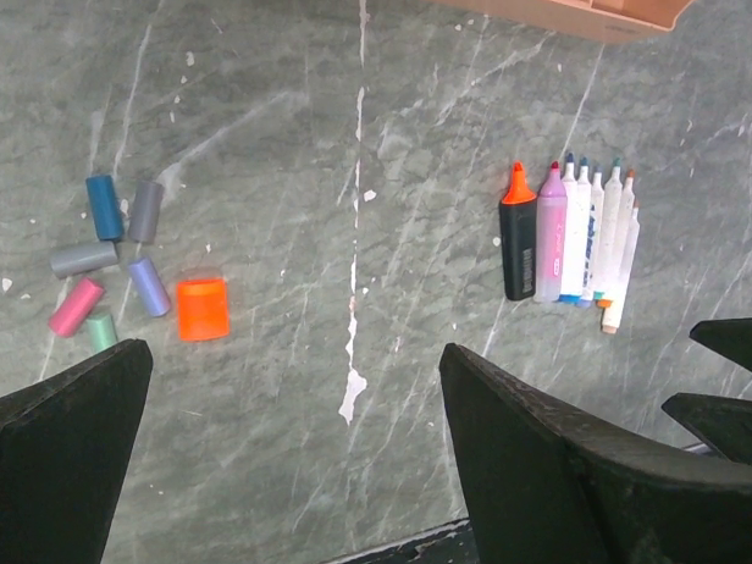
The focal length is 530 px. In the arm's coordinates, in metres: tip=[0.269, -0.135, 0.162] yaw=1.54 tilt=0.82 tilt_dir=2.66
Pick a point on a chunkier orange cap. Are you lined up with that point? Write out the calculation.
Chunkier orange cap: at (204, 308)
Where the gripper would land, going straight down: (186, 279)
Offset right in the image ~ 0.007 m
Offset up in the image ~ -0.015 m
Image right, in the arm's axes = (cos(yaw), sin(yaw)) = (cos(1.54), sin(1.54)) = (0.031, 1.000)
Image up, in the arm's axes = (-sin(yaw), cos(yaw)) = (-1.000, 0.031)
Move = offset right * image right + offset up * image up = 0.007 * (0.031, 1.000) + (-0.015) * (-1.000, 0.031) = (0.015, 0.007) m
Target = tip + move = (0.269, -0.135) + (0.015, 0.007) = (0.284, -0.128) m
Distance to move = sqrt(0.015**2 + 0.007**2) = 0.017 m
Lined up (within 0.02 m)? 0.017 < 0.02, so yes
